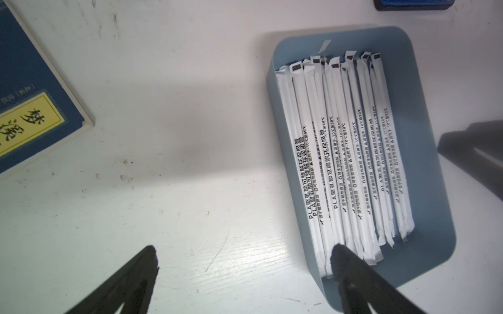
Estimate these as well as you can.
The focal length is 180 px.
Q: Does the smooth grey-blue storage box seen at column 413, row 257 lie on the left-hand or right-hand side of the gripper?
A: Relative to the gripper, the smooth grey-blue storage box seen at column 413, row 257 is on the right.
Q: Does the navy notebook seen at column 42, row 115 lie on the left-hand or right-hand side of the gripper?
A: Relative to the gripper, the navy notebook seen at column 42, row 115 is on the left.
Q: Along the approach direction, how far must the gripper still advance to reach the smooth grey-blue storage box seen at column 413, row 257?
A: The forward offset of the smooth grey-blue storage box seen at column 413, row 257 from the gripper's fingertips along the gripper's pointing direction is 7.7cm.
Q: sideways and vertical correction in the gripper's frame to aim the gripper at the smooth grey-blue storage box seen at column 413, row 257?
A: The sideways and vertical offset from the gripper's axis to the smooth grey-blue storage box seen at column 413, row 257 is 20.2cm to the right and 11.6cm down.
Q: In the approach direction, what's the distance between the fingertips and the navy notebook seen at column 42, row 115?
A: The fingertips would draw level with the navy notebook seen at column 42, row 115 after a forward move of 9.5cm.
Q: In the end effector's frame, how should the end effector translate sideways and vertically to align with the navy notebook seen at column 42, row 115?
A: Aligning the claw with the navy notebook seen at column 42, row 115 in gripper coordinates takes 18.6cm to the left and 4.7cm up.
